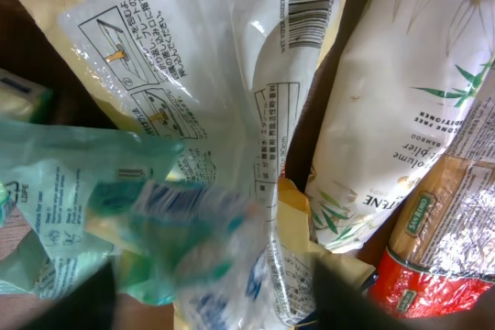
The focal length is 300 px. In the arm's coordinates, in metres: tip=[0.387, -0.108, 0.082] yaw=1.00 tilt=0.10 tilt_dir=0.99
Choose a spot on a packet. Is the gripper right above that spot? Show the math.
Packet: at (419, 54)
Where the gripper would land: (212, 270)
Error right in the picture ≈ 0.100 m
Error up in the picture ≈ 0.059 m
Picture right, in the arm's axes = (cos(yaw), sin(yaw)) = (cos(1.00), sin(1.00)) = (0.540, 0.841)
Picture up, in the arm's axes = (-sin(yaw), cos(yaw)) = (-0.841, 0.540)
Move = error right * picture right + error up * picture up = 0.100 * (0.540, 0.841) + 0.059 * (-0.841, 0.540) = (0.004, 0.116) m
New position = tip + move = (0.387, -0.108) + (0.004, 0.116) = (0.391, 0.008) m
Distance to move = sqrt(0.004^2 + 0.116^2) = 0.116 m
Lined up (within 0.02 m)? 0.116 >= 0.02, so no
